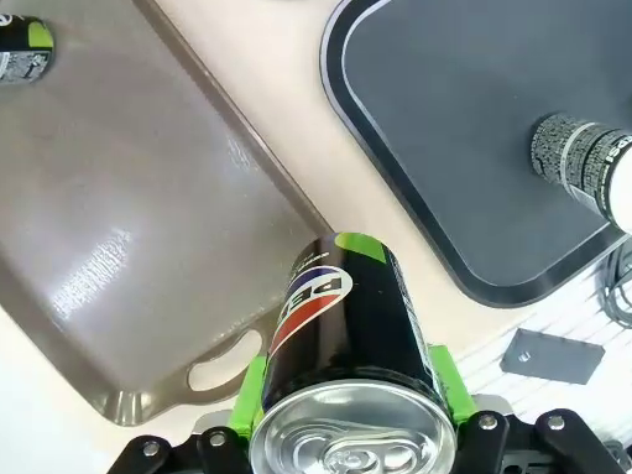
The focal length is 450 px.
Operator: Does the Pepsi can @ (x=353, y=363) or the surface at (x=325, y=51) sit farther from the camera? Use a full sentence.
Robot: As for the Pepsi can @ (x=353, y=363) and the surface at (x=325, y=51), the farther away is the surface at (x=325, y=51).
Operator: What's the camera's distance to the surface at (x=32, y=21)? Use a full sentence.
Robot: In this image, the depth of the surface at (x=32, y=21) is roughly 0.250 m.
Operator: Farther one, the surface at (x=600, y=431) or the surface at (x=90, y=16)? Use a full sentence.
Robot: Measured from the camera, the farther of the surface at (x=600, y=431) and the surface at (x=90, y=16) is the surface at (x=600, y=431).
